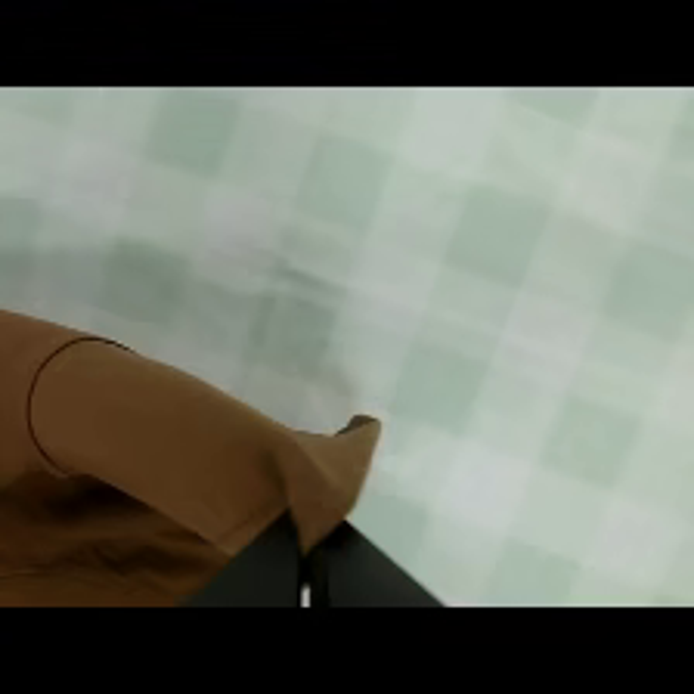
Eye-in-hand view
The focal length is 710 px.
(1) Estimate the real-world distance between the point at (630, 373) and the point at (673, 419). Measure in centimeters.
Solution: approximately 3.1 cm
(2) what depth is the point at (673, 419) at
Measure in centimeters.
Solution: approximately 34.1 cm
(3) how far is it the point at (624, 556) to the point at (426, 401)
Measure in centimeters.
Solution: approximately 12.4 cm
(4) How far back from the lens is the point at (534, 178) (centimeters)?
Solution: approximately 33.1 cm
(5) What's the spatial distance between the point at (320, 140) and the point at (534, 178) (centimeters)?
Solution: approximately 10.1 cm
